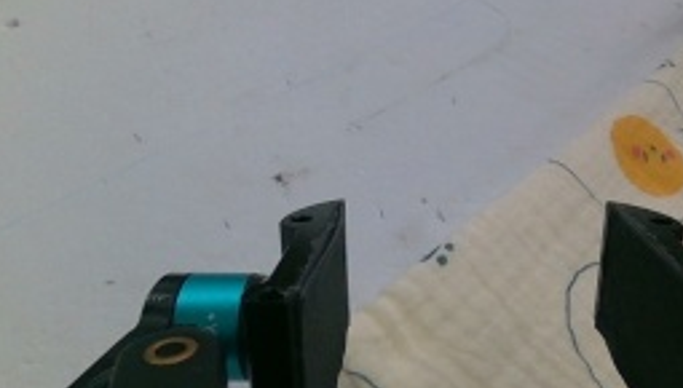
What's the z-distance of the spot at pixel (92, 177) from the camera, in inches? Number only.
8.5
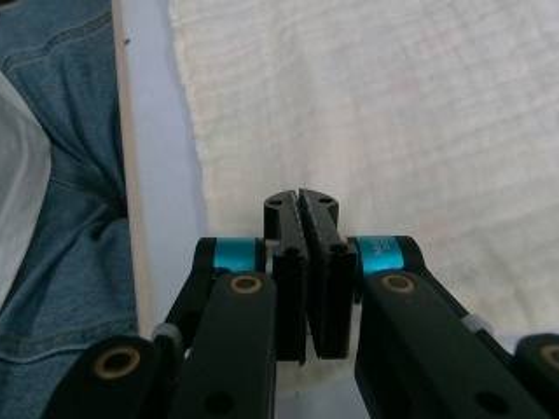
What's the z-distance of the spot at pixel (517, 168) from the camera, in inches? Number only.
4.6
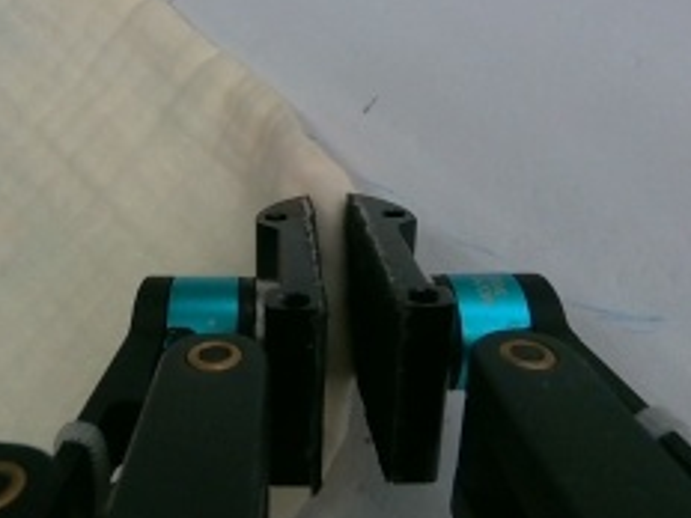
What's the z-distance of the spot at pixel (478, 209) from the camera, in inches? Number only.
4.6
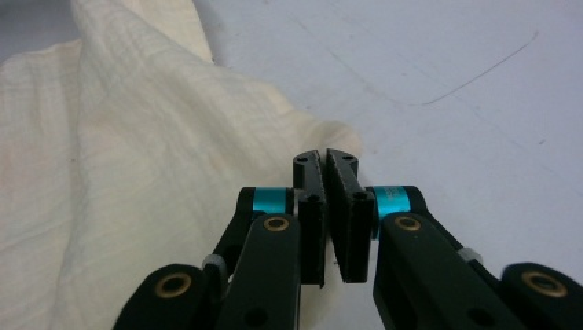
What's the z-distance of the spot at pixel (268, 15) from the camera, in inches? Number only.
9.4
